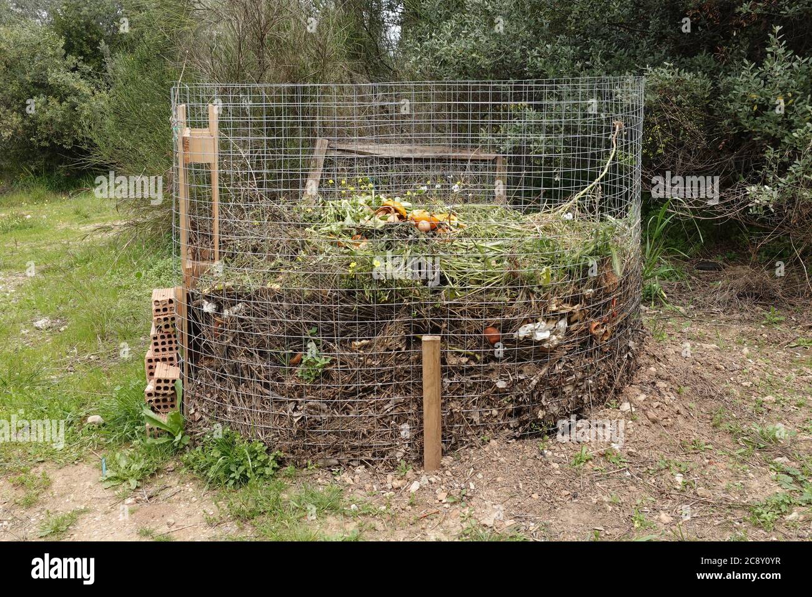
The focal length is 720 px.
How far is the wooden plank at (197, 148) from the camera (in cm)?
423.4
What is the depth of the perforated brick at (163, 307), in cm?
430.9
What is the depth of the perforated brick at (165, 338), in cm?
433.6
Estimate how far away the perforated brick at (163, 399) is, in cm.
425.8
